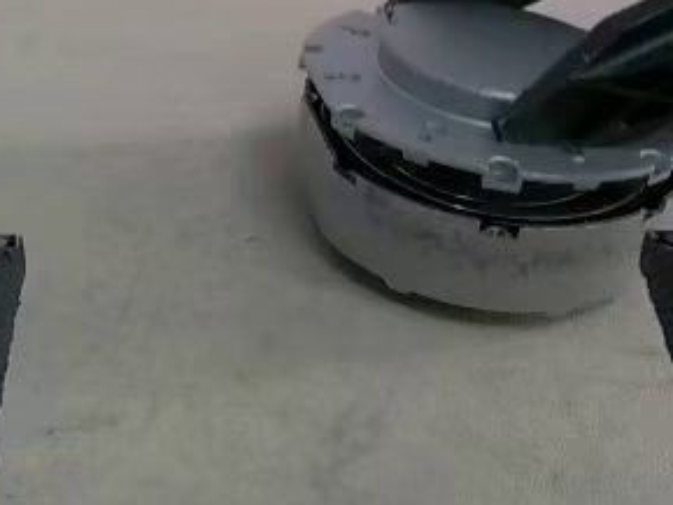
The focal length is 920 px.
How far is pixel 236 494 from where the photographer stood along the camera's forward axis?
6.12 inches

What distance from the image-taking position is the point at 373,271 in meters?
0.202

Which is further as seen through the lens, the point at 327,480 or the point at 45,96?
the point at 45,96

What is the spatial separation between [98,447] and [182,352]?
28mm

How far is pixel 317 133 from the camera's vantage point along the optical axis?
199mm

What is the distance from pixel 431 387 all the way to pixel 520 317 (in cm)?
3.1

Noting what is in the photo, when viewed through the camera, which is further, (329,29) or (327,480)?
(329,29)

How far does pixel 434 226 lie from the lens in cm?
18.5

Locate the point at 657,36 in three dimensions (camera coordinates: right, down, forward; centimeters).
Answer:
(5.7, -3.9, 16.8)

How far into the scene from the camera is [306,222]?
21.9 cm

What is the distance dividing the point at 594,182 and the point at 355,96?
51 millimetres

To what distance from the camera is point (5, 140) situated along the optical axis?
0.228 meters

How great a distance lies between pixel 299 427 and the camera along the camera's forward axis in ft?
0.556

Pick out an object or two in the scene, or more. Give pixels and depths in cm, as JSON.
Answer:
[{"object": "lid", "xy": [485, 59], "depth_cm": 19.5}, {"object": "pale round motor housing", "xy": [462, 245], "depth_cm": 18.6}]

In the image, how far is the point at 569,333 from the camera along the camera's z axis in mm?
201

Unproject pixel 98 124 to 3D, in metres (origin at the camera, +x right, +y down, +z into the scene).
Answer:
(-0.064, -0.034, 0.240)

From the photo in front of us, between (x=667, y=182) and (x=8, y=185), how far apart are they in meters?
0.146
